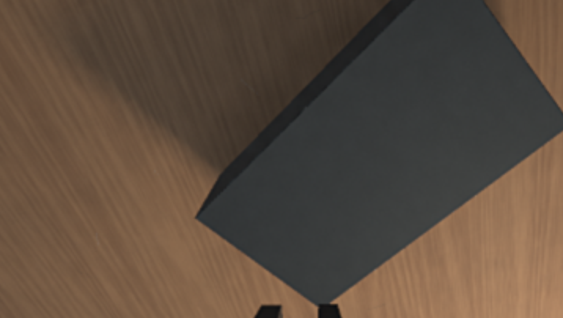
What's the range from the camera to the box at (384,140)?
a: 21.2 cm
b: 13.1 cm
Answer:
a
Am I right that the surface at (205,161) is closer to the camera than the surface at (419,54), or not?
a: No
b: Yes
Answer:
a
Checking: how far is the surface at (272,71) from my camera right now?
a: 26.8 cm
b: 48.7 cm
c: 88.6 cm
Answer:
a
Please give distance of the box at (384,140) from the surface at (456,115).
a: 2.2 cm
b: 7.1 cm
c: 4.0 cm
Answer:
c
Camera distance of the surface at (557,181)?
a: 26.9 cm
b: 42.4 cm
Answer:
a
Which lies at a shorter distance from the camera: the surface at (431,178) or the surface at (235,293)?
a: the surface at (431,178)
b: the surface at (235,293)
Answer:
a
